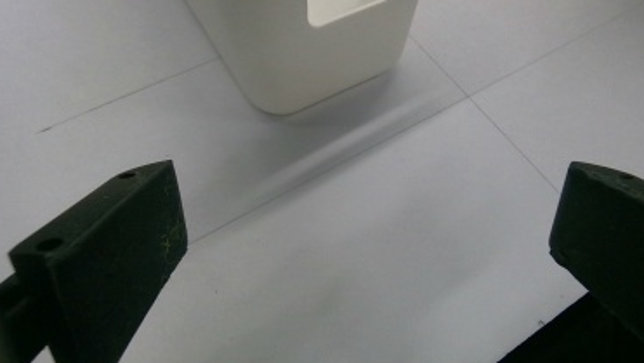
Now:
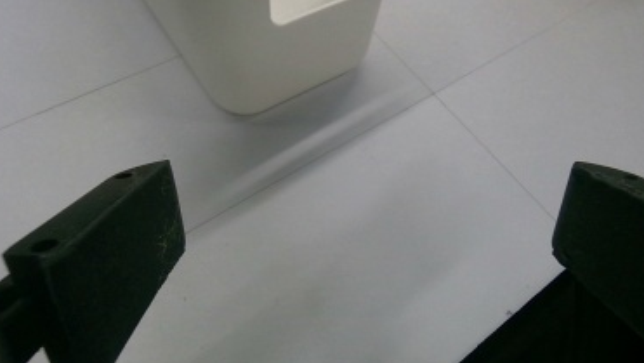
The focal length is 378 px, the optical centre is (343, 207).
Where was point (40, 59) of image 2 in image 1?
[93, 61]
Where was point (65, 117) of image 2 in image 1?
[112, 114]
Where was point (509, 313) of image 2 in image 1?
[541, 323]
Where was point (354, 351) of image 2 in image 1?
[379, 352]
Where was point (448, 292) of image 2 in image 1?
[477, 298]
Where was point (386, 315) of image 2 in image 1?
[412, 318]
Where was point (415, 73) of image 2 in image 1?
[450, 76]
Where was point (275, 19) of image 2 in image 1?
[311, 22]
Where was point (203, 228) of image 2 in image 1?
[235, 224]
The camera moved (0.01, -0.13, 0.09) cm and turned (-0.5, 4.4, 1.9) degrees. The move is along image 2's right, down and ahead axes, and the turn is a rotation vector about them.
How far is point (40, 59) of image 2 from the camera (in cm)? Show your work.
Match in image 1: (93, 61)
Lens distortion: small
Without the rotation = (93, 61) rotated by (0.5, -4.4, -1.9) degrees = (43, 58)
Disparity in x = 43 - 40 = 3 px, too small to triangulate
Estimated depth ≈ 19.1 cm
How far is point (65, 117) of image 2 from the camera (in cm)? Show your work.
Match in image 1: (112, 114)
Lens distortion: small
Without the rotation = (112, 114) rotated by (0.5, -4.4, -1.9) degrees = (66, 114)
Disparity in y = 114 - 117 = -3 px, too small to triangulate
Estimated depth ≈ 17.8 cm
